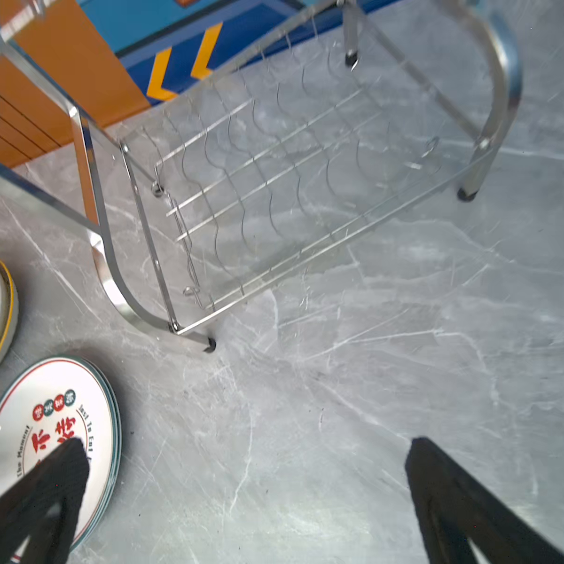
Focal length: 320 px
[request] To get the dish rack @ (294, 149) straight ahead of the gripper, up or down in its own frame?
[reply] up
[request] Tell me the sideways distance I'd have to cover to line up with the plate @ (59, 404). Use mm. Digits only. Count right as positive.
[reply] -237
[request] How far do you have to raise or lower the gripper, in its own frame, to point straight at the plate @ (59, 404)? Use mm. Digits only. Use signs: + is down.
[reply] 216
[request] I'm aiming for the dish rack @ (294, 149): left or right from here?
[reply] right
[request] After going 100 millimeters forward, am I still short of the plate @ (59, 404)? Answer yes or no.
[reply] yes
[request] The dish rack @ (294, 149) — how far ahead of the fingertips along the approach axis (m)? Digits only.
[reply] 0.37
